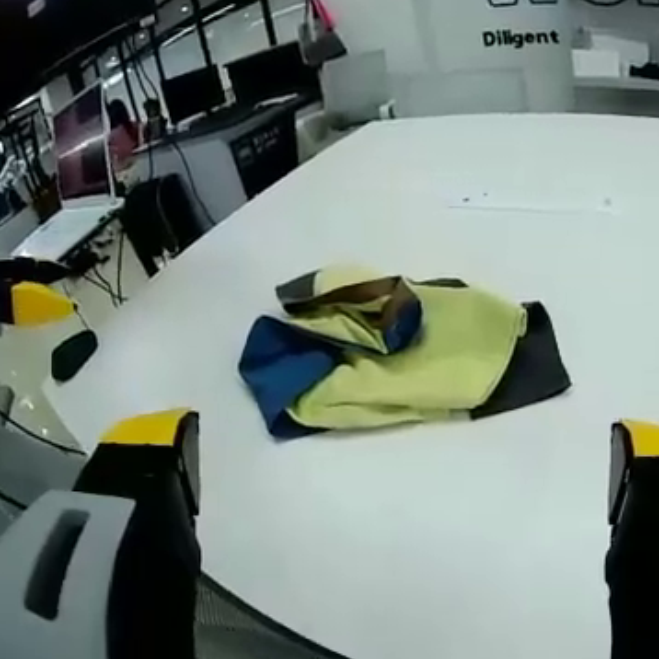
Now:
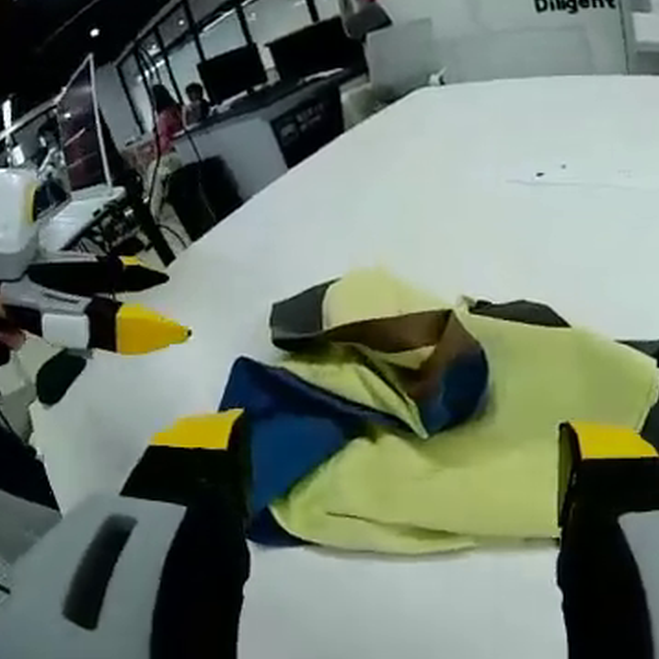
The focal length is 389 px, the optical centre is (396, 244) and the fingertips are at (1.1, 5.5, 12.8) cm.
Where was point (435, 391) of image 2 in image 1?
[391, 323]
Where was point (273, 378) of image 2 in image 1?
[286, 328]
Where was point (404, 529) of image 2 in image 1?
[378, 407]
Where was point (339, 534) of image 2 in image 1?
[335, 418]
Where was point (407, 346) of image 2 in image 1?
[373, 297]
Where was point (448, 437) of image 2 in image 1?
[399, 356]
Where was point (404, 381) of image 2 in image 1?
[370, 321]
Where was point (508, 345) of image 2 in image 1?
[434, 298]
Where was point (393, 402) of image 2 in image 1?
[364, 334]
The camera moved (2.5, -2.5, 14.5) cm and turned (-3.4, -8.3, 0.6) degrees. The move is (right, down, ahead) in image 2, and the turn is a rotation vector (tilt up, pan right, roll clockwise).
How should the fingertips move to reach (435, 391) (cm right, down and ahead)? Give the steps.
In image 1: (391, 323)
Lens distortion: too large to triangulate
Estimated depth ~ 17.8 cm
Right of the camera ~ 1.9 cm
Down from the camera ~ 7.1 cm
Offset = (right, down, depth) - fingertips = (1.9, 7.1, 17.8) - (1.1, 5.5, 12.8) = (0.8, 1.6, 5.0) cm
Between the fingers? no
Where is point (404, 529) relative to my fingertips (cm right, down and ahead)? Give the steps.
In image 1: (378, 407)
Lens distortion: too large to triangulate
Estimated depth ~ 15.4 cm
Right of the camera ~ 0.4 cm
Down from the camera ~ 14.1 cm
Offset = (right, down, depth) - fingertips = (0.4, 14.1, 15.4) - (1.1, 5.5, 12.8) = (-0.7, 8.6, 2.6) cm
Between the fingers? no
